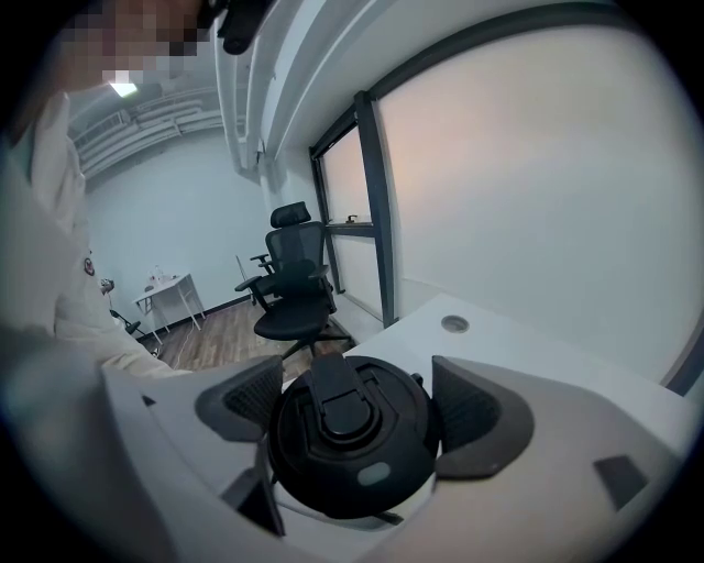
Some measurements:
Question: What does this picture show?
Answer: A fisheye view of an indoor room, with a round device between gripper jaws in front and a chair, tables and frosted windows beyond.

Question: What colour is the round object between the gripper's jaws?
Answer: The round object is black.

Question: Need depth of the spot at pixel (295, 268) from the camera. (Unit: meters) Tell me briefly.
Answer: Looks like 1.5 metres.

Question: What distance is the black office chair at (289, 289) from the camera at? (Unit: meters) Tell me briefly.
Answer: Depth: 1.5 metres.

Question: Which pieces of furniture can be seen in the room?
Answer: Office chair, small table, desk

